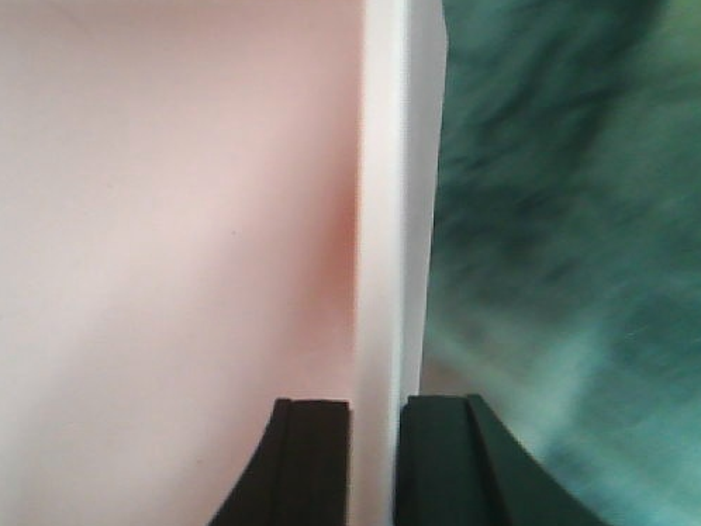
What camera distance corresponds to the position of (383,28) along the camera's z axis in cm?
10.7

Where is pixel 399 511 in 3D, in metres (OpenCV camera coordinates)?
(0.006, 0.031, 0.086)

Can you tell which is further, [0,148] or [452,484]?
[0,148]

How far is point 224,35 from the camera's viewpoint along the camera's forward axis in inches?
7.78

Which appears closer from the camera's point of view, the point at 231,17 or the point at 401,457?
the point at 401,457

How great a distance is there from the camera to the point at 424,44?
15.8 cm

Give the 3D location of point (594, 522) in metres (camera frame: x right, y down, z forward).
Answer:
(0.029, 0.031, 0.083)

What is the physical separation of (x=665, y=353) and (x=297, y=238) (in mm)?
147

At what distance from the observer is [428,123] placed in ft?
0.654

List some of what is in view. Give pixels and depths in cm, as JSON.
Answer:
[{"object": "wall", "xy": [392, 161], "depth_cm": 10.8}]

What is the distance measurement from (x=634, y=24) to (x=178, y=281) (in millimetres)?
202

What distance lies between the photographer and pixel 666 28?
26.6cm

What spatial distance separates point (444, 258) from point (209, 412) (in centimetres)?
12.4

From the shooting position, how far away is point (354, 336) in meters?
0.204

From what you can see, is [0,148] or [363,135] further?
[0,148]

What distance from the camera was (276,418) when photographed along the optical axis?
10.4 cm

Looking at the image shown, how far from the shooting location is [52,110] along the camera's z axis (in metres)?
0.202

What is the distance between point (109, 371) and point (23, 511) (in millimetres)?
47
